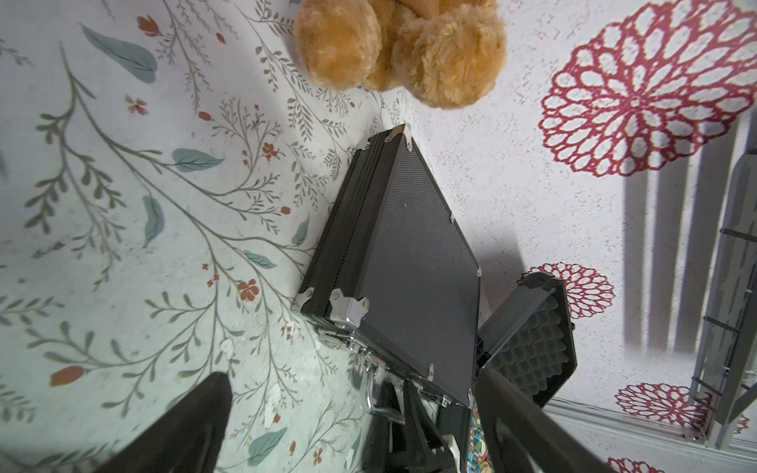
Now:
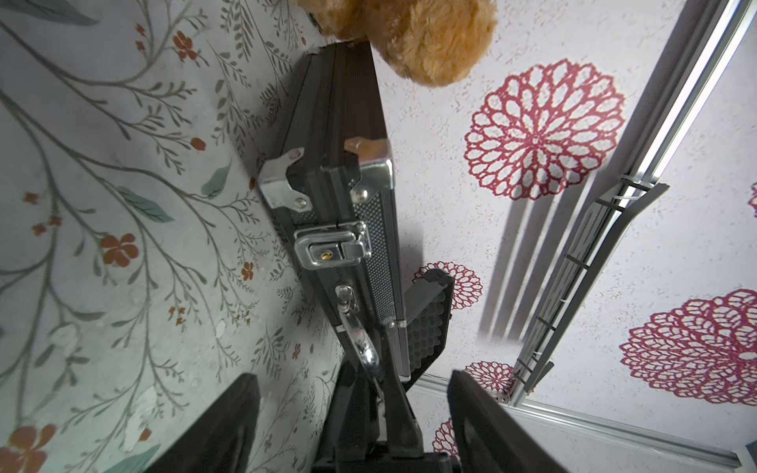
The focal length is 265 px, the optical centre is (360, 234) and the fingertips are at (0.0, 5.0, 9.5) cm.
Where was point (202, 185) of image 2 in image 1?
[291, 238]
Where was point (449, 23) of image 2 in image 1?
[457, 57]
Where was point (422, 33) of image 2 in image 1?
[436, 73]
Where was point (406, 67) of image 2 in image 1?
[432, 101]
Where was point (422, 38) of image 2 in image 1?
[438, 76]
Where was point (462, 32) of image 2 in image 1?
[472, 59]
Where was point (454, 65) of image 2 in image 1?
[473, 86]
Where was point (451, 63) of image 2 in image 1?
[470, 86]
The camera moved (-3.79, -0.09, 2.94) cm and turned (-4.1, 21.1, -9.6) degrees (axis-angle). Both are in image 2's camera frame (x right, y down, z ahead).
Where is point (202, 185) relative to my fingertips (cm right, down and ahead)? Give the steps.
Same point in image 1: (291, 238)
Lens distortion: small
With the camera's turn undone = (291, 238) rotated by (4.1, -21.1, 9.6) degrees = (172, 195)
Disparity in x = 172 − 202 = -30 px
Pixels from centre = 172 − 360 = -188 px
Depth = (focal length × move right − pixels from centre × move ahead) / disparity = (265 × (-3.79) − (-188) × 2.94) / (-30) = (-1004.35 − (-552.72)) / (-30) = -451.63 / (-30) = 15.1 cm
Right of the camera ≈ -9.0 cm
Down from the camera ≈ -2.6 cm
From the fingertips = (right, down, depth) − fingertips = (-9.0, -2.6, 15.1) − (0.0, 5.0, 9.5) = (-9.0, -7.6, 5.6) cm
Would closing now pinch that exact spot? no
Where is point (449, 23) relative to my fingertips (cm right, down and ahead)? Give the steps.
Same point in image 1: (457, 57)
Lens distortion: small
With the camera's turn undone = (457, 57) rotated by (4.1, -21.1, 9.6) degrees = (386, 55)
Disparity in x = 386 − 449 = -63 px
Pixels from centre = 386 − 360 = 26 px
Depth = (focal length × move right − pixels from centre × move ahead) / disparity = (265 × (-3.79) − 26 × 2.94) / (-63) = (-1004.35 − 76.44) / (-63) = -1080.79 / (-63) = 17.2 cm
Right of the camera ≈ 5.8 cm
Down from the camera ≈ -12.9 cm
From the fingertips = (right, down, depth) − fingertips = (5.8, -12.9, 17.2) − (0.0, 5.0, 9.5) = (5.8, -17.9, 7.7) cm
Would closing now pinch that exact spot? no
